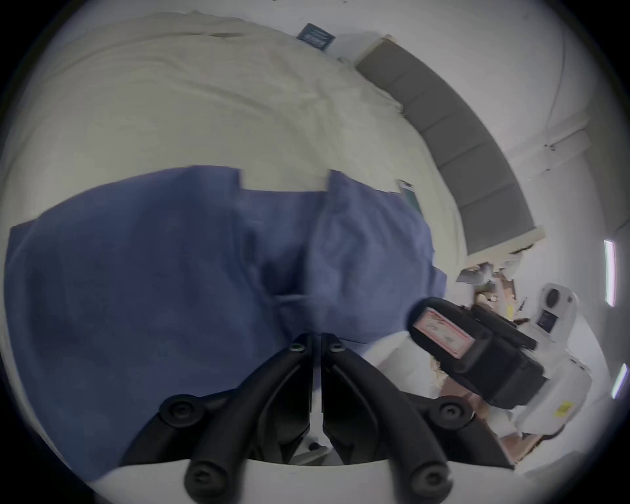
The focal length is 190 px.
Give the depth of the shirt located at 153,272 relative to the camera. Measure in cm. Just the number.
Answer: 8.4
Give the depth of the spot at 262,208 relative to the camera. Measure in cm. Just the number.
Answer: 12.7
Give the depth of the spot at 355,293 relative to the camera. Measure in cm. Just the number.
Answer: 13.5
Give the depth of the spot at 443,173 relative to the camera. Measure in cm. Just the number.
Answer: 51.7
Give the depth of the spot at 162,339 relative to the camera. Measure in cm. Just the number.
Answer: 7.7
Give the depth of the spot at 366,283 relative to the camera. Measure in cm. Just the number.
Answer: 14.1
